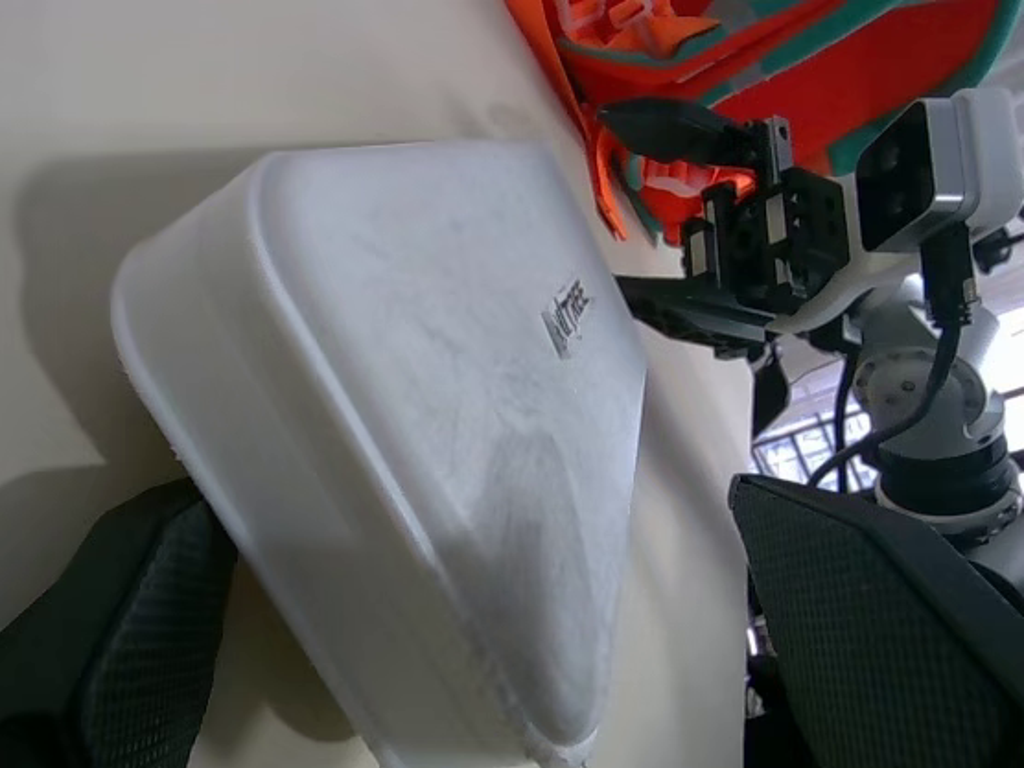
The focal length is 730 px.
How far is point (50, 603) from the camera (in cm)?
6.4
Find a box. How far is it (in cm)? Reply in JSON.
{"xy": [396, 404], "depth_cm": 7.6}
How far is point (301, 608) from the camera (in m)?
0.083
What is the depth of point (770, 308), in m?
0.293
